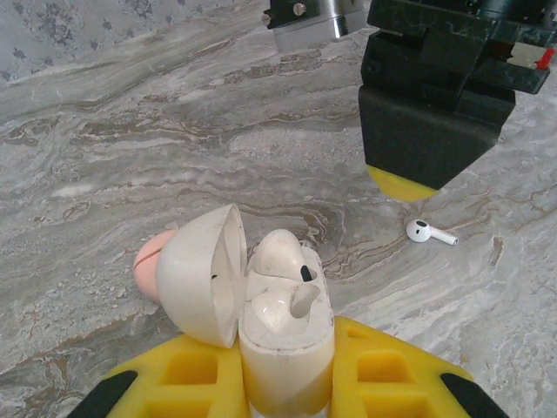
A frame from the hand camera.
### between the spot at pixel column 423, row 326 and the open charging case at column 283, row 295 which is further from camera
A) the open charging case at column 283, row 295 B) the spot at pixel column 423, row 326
B

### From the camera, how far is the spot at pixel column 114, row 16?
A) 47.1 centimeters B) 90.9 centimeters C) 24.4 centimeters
A

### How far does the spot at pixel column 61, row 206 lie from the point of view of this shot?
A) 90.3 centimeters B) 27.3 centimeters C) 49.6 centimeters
B

